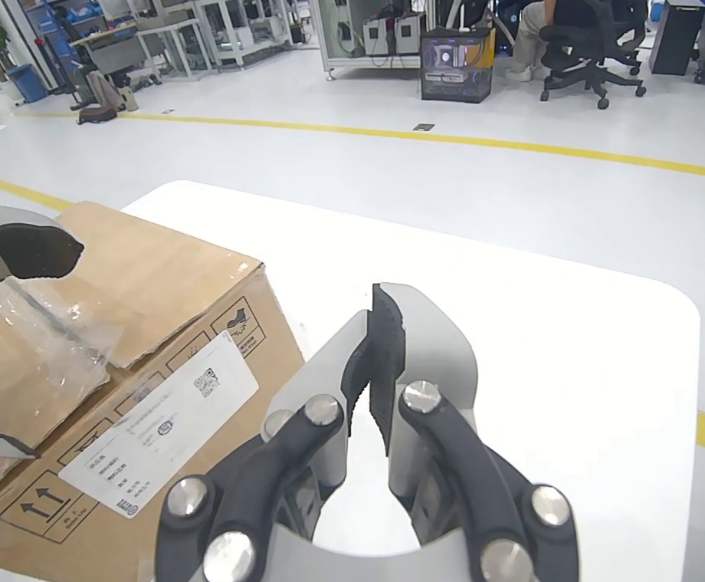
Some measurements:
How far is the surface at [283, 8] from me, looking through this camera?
4.40 metres
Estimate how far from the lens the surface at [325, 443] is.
0.08 metres
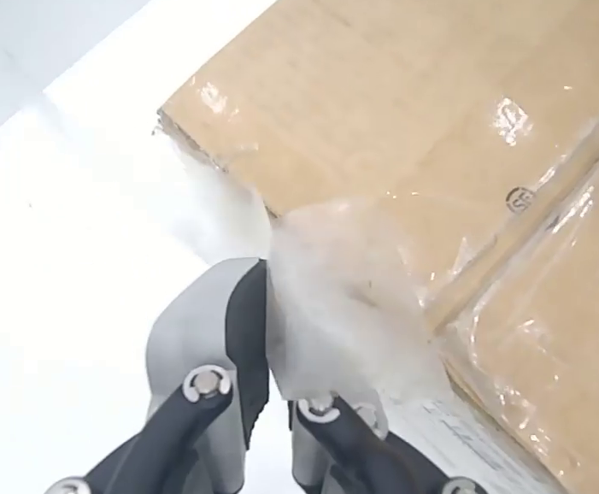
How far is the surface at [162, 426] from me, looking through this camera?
0.08 metres
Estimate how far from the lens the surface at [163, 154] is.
0.34 metres
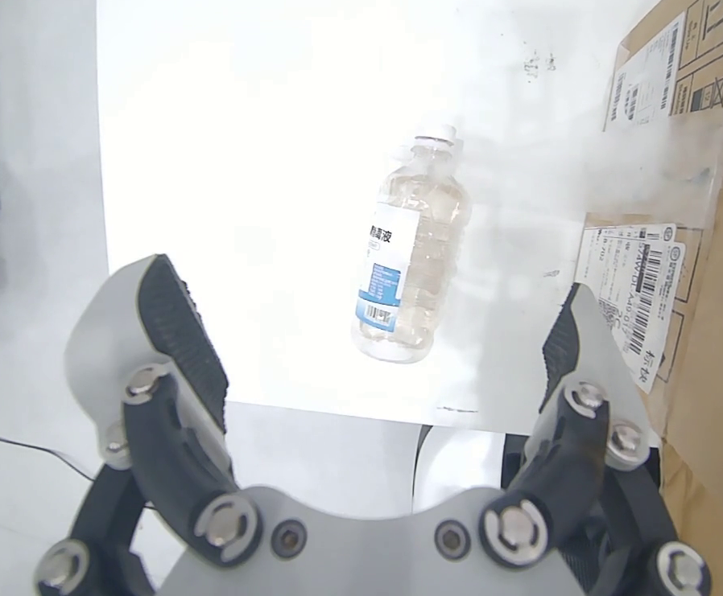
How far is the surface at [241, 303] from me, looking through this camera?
0.38 metres
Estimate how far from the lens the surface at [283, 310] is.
0.37 metres
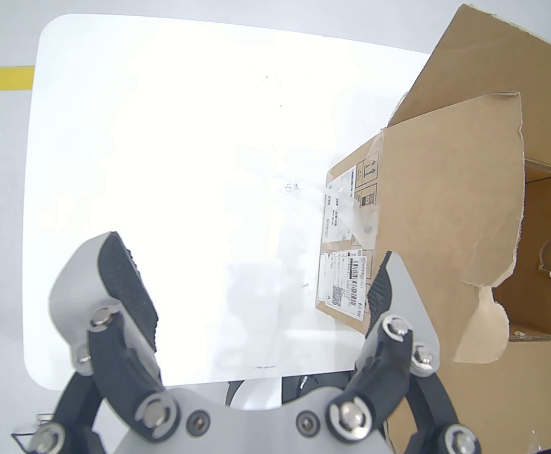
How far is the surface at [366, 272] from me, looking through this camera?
0.31 metres
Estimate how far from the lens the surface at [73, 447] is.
0.05 metres
